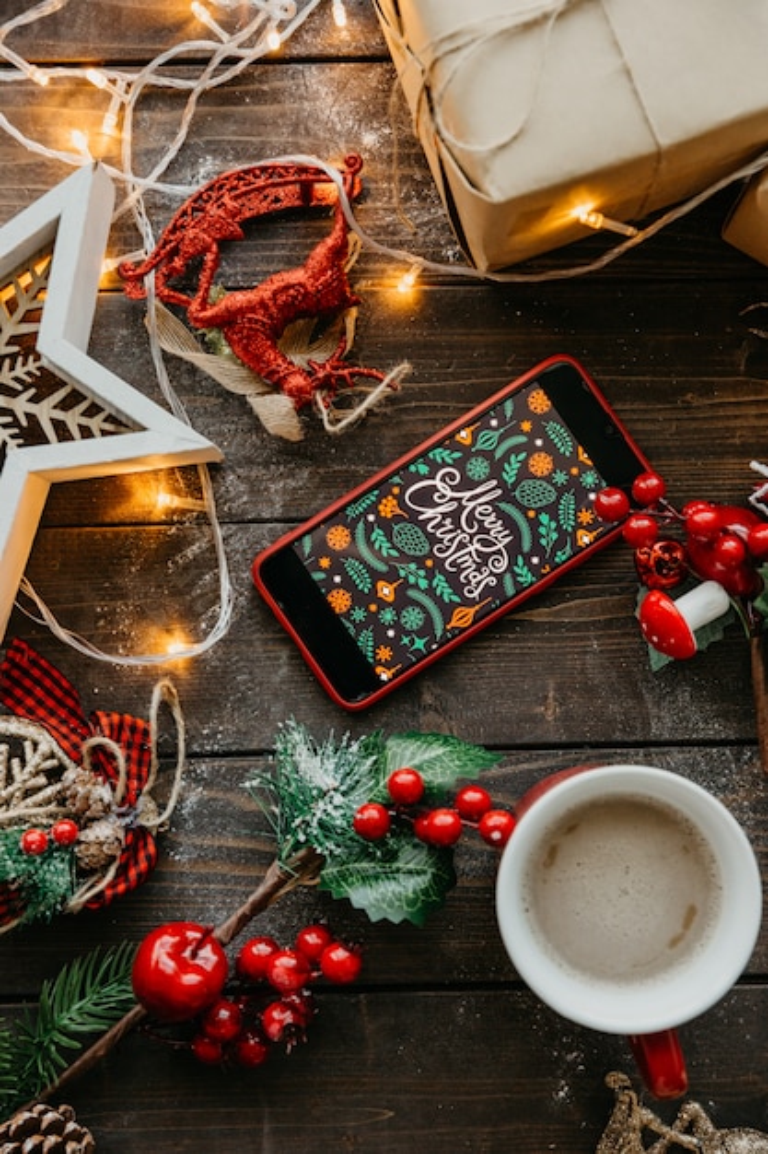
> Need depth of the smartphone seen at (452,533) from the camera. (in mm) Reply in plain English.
678 millimeters from the camera.
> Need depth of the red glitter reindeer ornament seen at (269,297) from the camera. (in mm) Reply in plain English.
668 millimeters from the camera.
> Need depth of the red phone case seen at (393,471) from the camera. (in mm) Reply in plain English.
681 millimeters from the camera.
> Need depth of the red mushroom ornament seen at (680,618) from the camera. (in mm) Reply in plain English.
640 millimeters from the camera.
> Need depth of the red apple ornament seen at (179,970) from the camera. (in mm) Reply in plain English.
603 millimeters from the camera.
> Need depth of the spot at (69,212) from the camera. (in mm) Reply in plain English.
654 millimeters from the camera.
